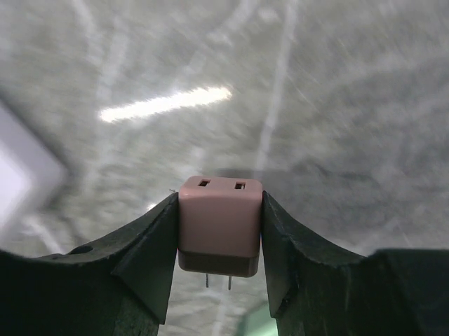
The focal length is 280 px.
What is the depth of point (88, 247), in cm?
7.9
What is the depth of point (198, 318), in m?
0.198
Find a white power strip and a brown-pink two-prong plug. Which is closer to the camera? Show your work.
White power strip: at (31, 173), depth ≈ 16.7 cm
Brown-pink two-prong plug: at (220, 208), depth ≈ 12.8 cm
Compare the depths: 12.8 < 16.7
Closer: brown-pink two-prong plug
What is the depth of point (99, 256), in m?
0.066
